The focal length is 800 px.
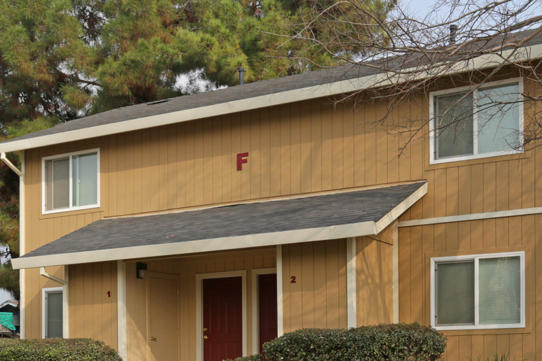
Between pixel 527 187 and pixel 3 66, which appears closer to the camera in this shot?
pixel 527 187

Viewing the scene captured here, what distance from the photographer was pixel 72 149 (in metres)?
16.6

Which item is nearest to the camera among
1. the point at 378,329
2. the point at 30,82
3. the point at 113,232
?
the point at 378,329

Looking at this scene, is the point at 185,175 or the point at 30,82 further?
the point at 30,82

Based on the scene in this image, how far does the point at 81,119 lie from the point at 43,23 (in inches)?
282

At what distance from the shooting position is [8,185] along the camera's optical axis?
24.1m

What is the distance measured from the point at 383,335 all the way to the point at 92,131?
7808mm

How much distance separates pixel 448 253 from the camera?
40.4 feet

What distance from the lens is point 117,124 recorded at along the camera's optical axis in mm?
15471

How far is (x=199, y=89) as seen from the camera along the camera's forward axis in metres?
25.7

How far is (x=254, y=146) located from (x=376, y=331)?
15.9 ft

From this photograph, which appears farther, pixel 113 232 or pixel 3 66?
pixel 3 66

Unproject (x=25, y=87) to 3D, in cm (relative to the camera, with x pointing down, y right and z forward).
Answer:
(-285, -753, 2507)

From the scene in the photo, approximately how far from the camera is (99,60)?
1005 inches

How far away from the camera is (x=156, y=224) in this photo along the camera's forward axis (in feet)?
47.4

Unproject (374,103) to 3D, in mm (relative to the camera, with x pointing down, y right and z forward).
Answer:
(-1261, 1711, 13143)

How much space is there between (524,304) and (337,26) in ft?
17.8

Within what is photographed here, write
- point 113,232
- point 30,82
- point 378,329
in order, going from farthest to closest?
1. point 30,82
2. point 113,232
3. point 378,329

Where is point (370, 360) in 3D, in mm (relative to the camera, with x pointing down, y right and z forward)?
(2381, 1316, 10499)

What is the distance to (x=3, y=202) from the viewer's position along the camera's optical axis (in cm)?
2408

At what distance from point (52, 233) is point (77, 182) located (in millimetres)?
1167

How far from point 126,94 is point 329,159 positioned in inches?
480

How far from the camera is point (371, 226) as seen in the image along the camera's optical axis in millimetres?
10830
